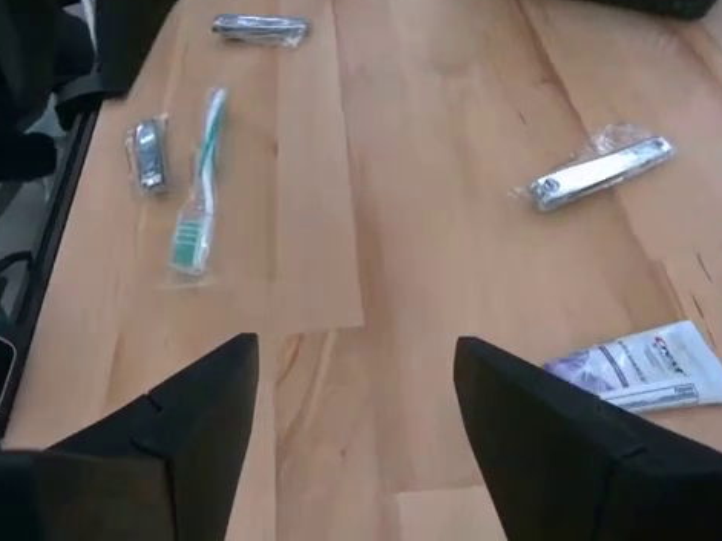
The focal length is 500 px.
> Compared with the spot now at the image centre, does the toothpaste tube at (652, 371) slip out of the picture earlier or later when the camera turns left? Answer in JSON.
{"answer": "earlier"}
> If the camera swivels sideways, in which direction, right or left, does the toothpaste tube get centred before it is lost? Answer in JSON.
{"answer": "right"}
